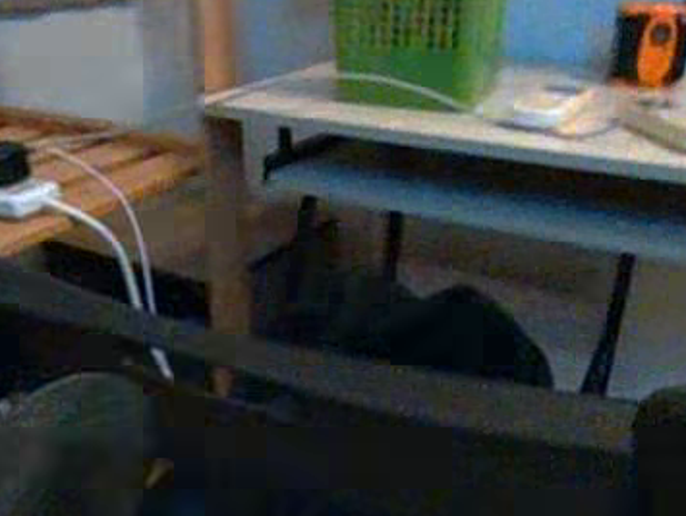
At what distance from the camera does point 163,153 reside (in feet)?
2.932

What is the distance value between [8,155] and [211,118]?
205mm

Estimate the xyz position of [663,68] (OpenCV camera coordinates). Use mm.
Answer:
(340, -199, 859)

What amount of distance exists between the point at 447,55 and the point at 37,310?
1.661 feet

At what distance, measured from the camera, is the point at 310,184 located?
2.598 feet

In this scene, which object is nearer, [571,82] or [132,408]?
[132,408]

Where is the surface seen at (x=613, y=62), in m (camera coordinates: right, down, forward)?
(0.294, -0.211, 0.883)

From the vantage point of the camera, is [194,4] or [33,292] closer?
[33,292]

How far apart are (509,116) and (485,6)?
0.348 ft

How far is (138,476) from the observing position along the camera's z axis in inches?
3.76

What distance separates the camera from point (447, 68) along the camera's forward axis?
74.6 centimetres

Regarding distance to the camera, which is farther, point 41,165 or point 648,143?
point 41,165

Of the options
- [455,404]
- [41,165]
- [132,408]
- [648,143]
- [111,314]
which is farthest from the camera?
[41,165]

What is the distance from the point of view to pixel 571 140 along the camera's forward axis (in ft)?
2.230

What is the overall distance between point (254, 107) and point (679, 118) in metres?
0.381

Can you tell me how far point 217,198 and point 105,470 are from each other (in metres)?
0.804

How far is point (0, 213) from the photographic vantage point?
2.324ft

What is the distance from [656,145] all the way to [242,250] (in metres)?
0.458

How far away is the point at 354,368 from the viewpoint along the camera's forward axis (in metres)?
0.289

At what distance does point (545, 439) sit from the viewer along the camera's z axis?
25.0 cm

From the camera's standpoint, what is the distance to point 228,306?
0.934m

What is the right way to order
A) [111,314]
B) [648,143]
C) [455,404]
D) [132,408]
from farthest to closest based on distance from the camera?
1. [648,143]
2. [111,314]
3. [455,404]
4. [132,408]

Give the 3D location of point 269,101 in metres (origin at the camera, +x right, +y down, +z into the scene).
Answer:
(-0.073, -0.152, 0.791)
